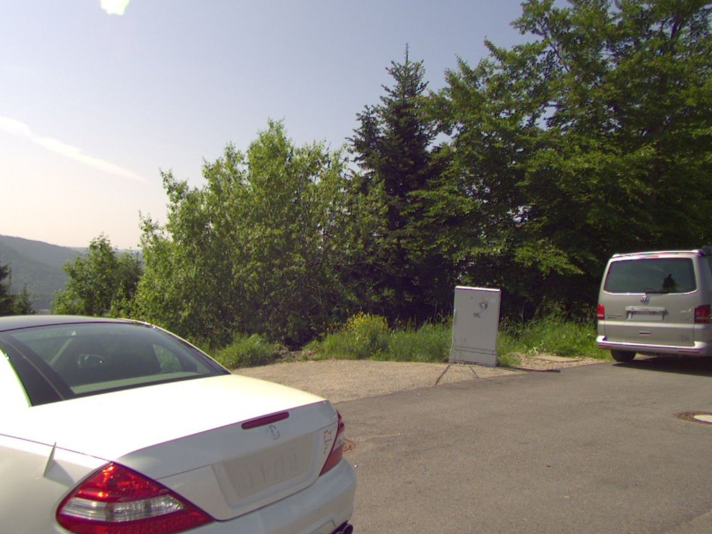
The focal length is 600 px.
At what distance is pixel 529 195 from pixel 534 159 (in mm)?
4663

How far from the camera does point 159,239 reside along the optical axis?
1811 cm

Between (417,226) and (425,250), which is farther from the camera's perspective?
(425,250)

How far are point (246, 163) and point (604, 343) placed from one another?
9.50 m

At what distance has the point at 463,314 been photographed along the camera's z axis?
11.2m

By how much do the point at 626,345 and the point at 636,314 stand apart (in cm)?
53

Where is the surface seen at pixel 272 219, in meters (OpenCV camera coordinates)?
(-2.12, -1.17, 15.15)

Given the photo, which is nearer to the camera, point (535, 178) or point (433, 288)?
point (535, 178)

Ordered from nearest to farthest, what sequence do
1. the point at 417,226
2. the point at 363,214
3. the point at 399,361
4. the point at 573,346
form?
the point at 399,361 → the point at 573,346 → the point at 363,214 → the point at 417,226

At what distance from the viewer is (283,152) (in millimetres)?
15632

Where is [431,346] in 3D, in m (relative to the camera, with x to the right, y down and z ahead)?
(1.35, 1.41, 11.45)

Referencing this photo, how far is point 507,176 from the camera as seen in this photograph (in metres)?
18.1

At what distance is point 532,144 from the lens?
15.2 meters

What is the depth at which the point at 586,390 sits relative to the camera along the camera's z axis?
8.74m

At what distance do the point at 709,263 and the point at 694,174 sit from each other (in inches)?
286

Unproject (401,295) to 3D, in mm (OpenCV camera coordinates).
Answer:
(1356, 871, 19178)

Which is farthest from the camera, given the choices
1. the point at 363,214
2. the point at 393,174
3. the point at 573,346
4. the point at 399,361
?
the point at 393,174

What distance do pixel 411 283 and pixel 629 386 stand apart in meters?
11.9

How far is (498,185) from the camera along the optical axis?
1813cm

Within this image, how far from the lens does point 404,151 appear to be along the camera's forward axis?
18.8 m

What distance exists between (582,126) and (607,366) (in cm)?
806

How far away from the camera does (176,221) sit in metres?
15.3

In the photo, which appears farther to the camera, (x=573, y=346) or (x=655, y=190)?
(x=655, y=190)
